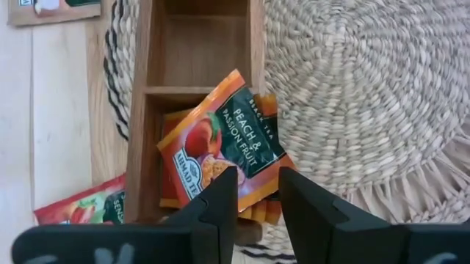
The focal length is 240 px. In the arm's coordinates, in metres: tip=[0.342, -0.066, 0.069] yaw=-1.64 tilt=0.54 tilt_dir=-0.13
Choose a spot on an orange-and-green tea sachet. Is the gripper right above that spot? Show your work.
Orange-and-green tea sachet: at (220, 153)
Going straight down, the gripper lands at: (256, 174)
Gap right in the picture ≈ -0.018 m
Gap up in the picture ≈ 0.011 m
Picture right, in the arm's axes = (cos(yaw), sin(yaw)) = (cos(-1.64), sin(-1.64)) = (-0.069, -0.998)
Picture up, in the arm's axes = (-sin(yaw), cos(yaw)) = (0.998, -0.069)
Move = gap right * picture right + gap up * picture up = -0.018 * (-0.069, -0.998) + 0.011 * (0.998, -0.069) = (0.012, 0.017) m
Goal = tip + move = (0.342, -0.066) + (0.012, 0.017) = (0.354, -0.049) m
Distance to move = sqrt(0.012^2 + 0.017^2) = 0.021 m
Lined up (within 0.02 m)? 0.021 >= 0.02, so no
